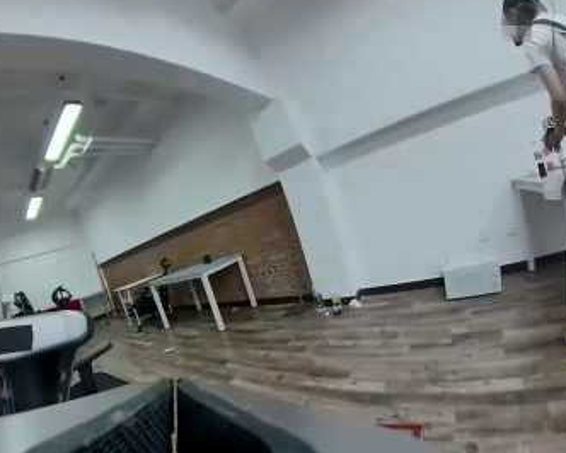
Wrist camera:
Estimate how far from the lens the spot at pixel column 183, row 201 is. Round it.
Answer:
349 cm
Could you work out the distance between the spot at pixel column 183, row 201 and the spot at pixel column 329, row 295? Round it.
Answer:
230 cm
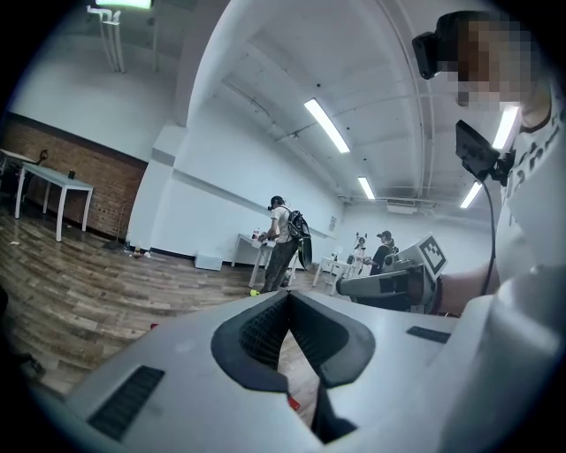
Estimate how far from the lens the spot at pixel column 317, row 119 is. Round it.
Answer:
170 cm
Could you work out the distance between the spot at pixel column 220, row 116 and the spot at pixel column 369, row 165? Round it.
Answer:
360 cm
